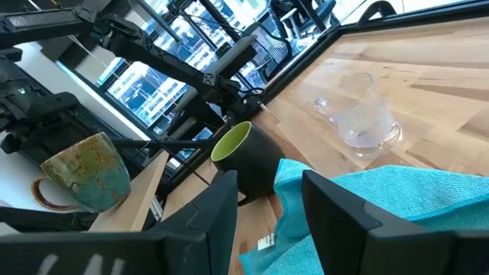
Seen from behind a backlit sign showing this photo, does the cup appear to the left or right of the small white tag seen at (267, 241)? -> right
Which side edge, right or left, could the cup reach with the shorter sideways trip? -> left
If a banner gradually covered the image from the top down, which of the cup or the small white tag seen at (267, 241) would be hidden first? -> the cup
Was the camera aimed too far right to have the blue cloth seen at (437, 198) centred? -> no
